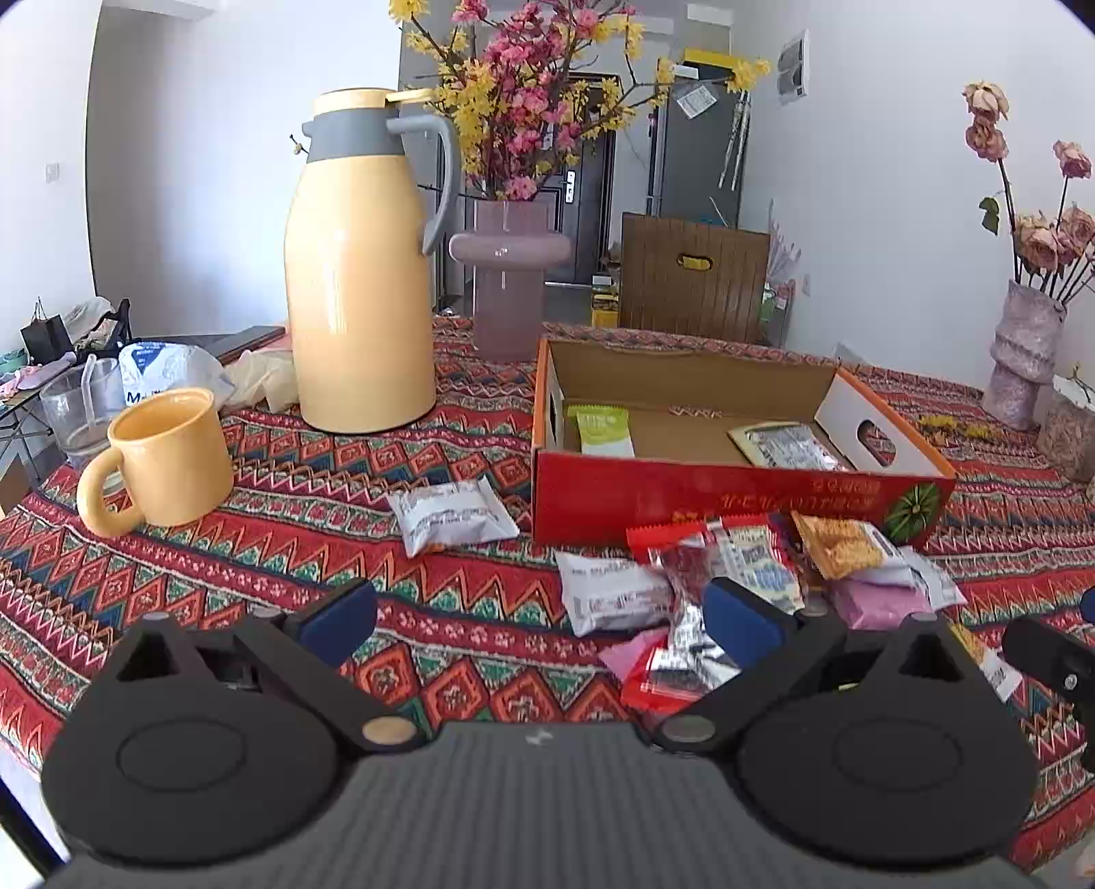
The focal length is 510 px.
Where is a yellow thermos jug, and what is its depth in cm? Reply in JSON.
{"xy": [359, 239], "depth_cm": 36.9}
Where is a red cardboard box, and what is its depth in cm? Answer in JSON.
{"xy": [686, 470], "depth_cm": 29.1}
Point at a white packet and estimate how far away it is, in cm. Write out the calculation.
Position in the image: (458, 513)
Endpoints: (399, 525), (503, 505)
Size in the image = √((503 - 399)² + (525 - 505)²) = 106 px
Real size ≈ 6.9 cm
Distance = focal length × real size / size in the image = 510 × 6.9 / 106 = 33.2 cm
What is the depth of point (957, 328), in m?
0.891
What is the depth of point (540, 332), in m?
0.636
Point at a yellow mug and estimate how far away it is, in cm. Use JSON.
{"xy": [169, 448], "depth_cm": 28.8}
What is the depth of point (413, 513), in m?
0.316
